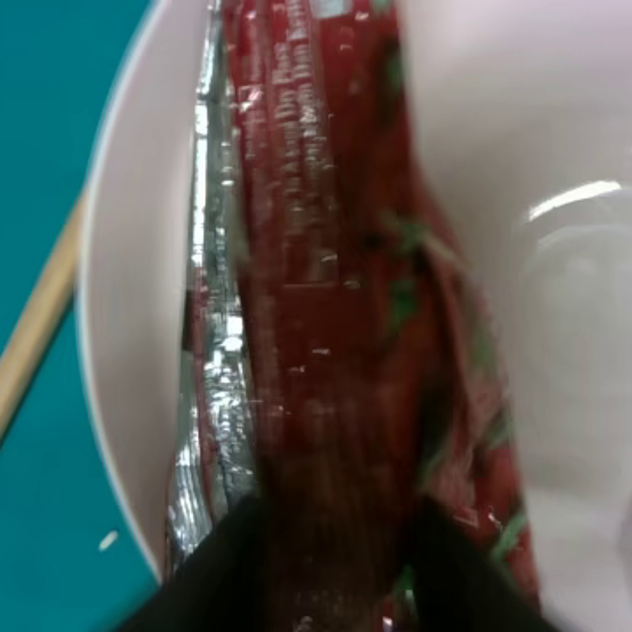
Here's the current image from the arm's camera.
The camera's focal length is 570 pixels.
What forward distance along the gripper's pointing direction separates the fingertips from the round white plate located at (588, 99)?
approx. 3.6cm
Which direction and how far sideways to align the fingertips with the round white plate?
right by 4.5cm
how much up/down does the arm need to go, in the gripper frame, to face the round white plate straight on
up by 6.4cm
